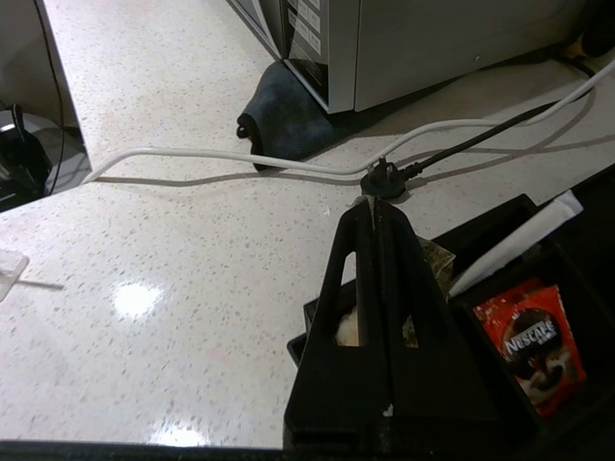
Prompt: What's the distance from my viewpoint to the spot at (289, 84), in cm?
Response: Around 42.9 centimeters

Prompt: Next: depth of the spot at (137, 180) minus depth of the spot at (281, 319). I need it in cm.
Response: Around 9.1 centimeters

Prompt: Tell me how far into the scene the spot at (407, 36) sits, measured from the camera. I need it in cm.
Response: Around 37.1 centimeters

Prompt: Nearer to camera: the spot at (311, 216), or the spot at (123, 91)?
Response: The spot at (311, 216)

